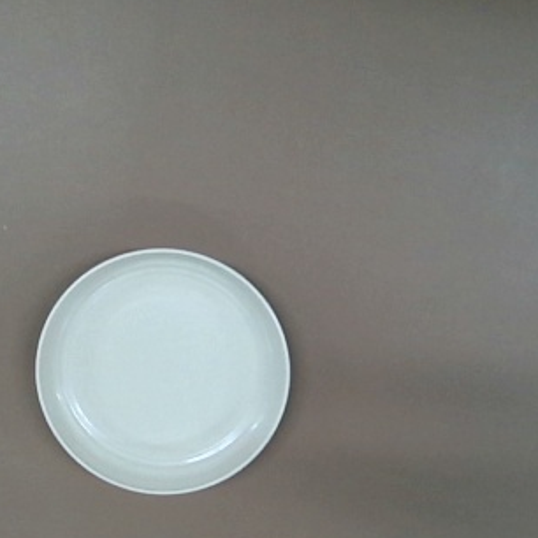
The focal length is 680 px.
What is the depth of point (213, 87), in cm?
51.1
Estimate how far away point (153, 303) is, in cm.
53.9
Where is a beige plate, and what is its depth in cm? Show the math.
Pixel: (162, 371)
Opposite edges: (36, 371), (290, 371)
Apparent span = 290 − 36 = 254 px
Real span ≈ 19.9 cm
Depth = focal length × real span ÷ apparent span = 680 × 19.9 ÷ 254 = 53.3 cm
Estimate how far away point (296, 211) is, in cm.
52.9
